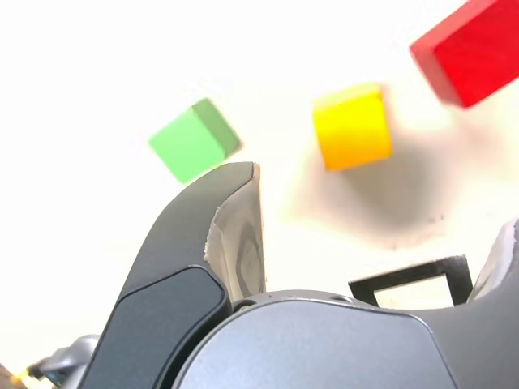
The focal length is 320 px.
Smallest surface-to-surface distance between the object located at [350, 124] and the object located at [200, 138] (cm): 5.6
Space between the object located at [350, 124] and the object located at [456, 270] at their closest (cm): 12.4
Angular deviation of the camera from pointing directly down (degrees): 27
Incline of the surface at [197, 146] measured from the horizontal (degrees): 2
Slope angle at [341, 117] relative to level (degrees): 1
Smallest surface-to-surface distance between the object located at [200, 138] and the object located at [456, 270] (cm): 16.0
